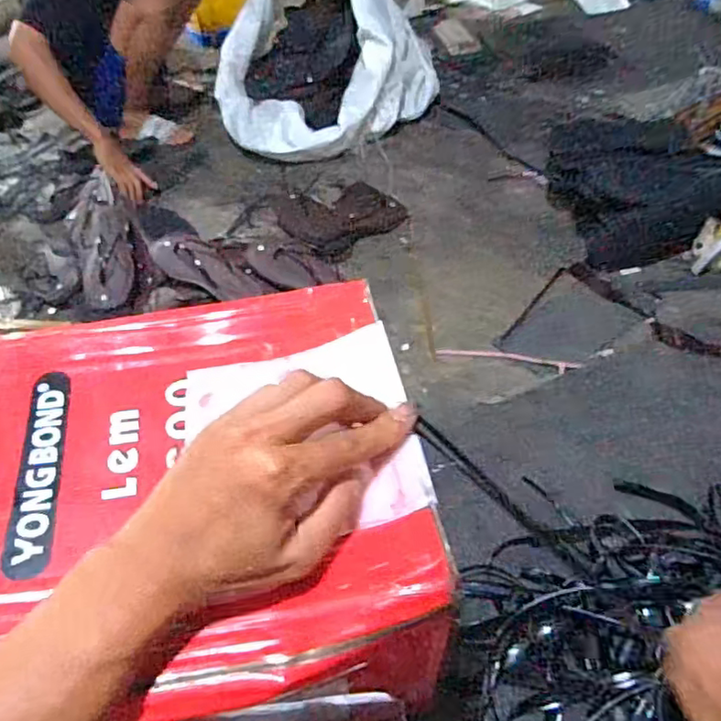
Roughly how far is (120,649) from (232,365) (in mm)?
196

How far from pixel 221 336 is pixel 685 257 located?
99.7 cm

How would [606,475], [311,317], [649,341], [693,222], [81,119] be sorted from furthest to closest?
[81,119] > [693,222] > [649,341] > [606,475] > [311,317]

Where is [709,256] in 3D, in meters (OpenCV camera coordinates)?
(0.598, -0.179, 1.125)

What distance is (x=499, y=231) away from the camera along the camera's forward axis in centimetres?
125.9

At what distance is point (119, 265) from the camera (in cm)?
114.9

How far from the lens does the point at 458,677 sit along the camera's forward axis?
67.1 centimetres

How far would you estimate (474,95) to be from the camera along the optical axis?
5.459ft

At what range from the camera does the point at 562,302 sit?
110.9cm

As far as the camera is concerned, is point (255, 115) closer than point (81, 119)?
No

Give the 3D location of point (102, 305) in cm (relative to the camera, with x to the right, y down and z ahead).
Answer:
(-50.7, -10.8, 112.2)

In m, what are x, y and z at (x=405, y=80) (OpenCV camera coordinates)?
(0.105, -0.707, 1.554)

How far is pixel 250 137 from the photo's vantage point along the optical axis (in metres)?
1.474

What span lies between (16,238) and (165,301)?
0.465 m

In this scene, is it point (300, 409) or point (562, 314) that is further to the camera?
point (562, 314)

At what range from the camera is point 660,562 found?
725 mm

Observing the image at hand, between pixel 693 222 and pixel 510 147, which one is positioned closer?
pixel 693 222

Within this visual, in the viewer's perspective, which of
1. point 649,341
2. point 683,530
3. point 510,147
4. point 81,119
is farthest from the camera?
point 510,147

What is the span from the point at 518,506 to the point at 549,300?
1.442 feet

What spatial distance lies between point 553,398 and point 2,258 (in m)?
1.176

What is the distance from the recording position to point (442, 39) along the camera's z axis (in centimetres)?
180.8

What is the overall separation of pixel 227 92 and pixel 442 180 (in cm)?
64.7

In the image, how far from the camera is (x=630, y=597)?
0.707m
